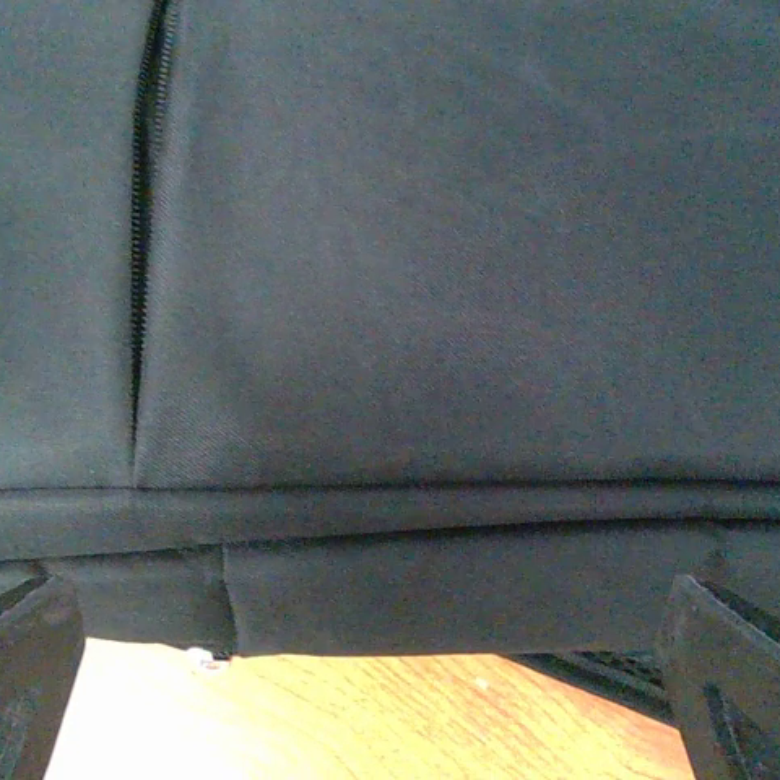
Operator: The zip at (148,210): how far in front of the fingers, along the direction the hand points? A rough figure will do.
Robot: about 0.08 m
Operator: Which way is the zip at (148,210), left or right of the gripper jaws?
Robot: left
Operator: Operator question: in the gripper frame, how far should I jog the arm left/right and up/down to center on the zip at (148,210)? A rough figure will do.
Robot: 0.05 m to the left, 0.04 m up
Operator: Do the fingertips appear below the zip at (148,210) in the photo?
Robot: yes
